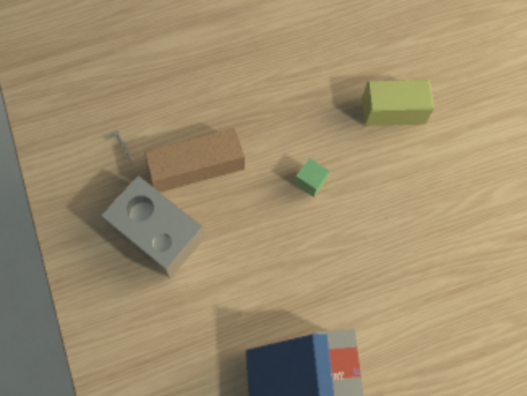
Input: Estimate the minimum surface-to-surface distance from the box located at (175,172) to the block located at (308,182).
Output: roughly 53 mm
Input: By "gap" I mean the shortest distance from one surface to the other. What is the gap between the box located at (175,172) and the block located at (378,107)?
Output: roughly 136 mm
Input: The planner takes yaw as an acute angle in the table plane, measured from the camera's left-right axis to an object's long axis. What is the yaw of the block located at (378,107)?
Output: roughly 3 deg
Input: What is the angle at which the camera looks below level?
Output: roughly 70 deg
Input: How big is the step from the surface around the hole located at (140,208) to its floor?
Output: roughly 19 mm
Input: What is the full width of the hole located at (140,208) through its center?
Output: roughly 26 mm
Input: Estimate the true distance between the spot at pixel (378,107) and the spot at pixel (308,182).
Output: roughly 105 mm
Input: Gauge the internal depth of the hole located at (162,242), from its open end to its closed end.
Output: roughly 7 mm
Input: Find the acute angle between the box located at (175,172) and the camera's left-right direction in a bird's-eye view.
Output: roughly 17 deg
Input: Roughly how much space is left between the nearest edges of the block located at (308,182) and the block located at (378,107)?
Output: roughly 74 mm
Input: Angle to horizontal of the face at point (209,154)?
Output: roughly 1 deg
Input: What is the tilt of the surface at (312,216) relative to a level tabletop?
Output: roughly 0 deg
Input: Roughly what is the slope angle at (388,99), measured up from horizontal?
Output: roughly 1 deg
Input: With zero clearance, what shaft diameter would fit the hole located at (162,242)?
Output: roughly 18 mm
